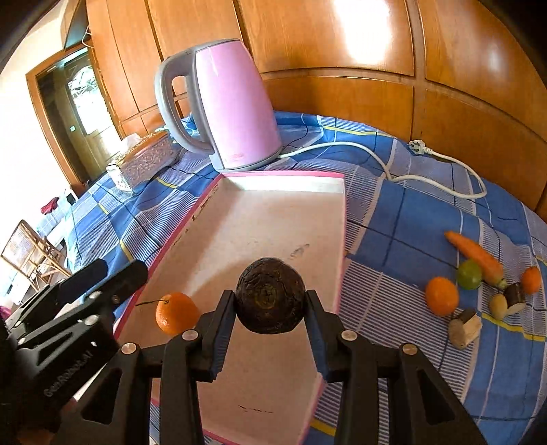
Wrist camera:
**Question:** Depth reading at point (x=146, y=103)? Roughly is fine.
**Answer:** About 28 inches from the camera.

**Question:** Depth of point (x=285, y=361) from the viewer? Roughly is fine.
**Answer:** About 6 inches from the camera.

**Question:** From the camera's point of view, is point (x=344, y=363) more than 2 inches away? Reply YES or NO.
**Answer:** YES.

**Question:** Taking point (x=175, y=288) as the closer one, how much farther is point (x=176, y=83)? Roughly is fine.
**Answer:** About 13 inches.

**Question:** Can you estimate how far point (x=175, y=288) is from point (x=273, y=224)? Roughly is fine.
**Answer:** roughly 5 inches

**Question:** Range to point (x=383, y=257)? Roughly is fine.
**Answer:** Point (x=383, y=257) sits about 8 inches away.

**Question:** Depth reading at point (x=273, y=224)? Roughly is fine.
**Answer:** Roughly 10 inches.

